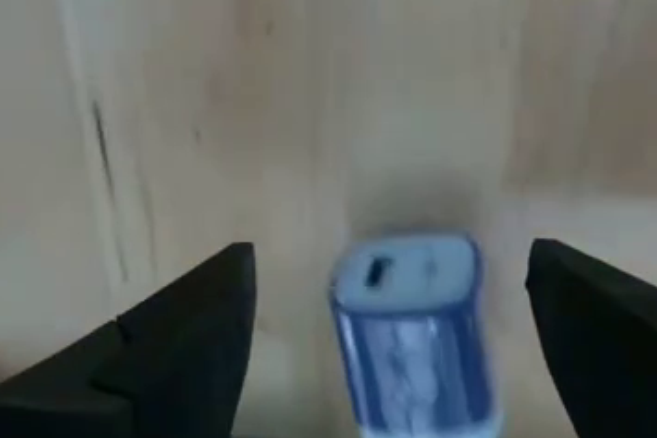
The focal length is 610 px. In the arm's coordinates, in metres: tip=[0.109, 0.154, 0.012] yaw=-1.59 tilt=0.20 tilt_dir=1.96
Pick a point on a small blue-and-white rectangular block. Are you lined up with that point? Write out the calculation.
Small blue-and-white rectangular block: at (411, 340)
Spot straight below the gripper: (422, 178)
Error right in the image ≈ 0.000 m
Error up in the image ≈ -0.024 m
Image right, in the arm's axes = (cos(yaw), sin(yaw)) = (cos(-1.59), sin(-1.59)) = (-0.019, -1.000)
Image up, in the arm's axes = (-sin(yaw), cos(yaw)) = (1.000, -0.019)
Move = error right × image right + error up × image up = 0.000 × (-0.019, -1.000) + (-0.024) × (1.000, -0.019) = (-0.024, 0.000) m
New position = tip + move = (0.109, 0.154) + (-0.024, 0.000) = (0.085, 0.154) m
Length of the move = √((-0.024)² + 0.000²) = 0.024 m
Lined up (within 0.02 m)? 0.024 ≥ 0.02, so no
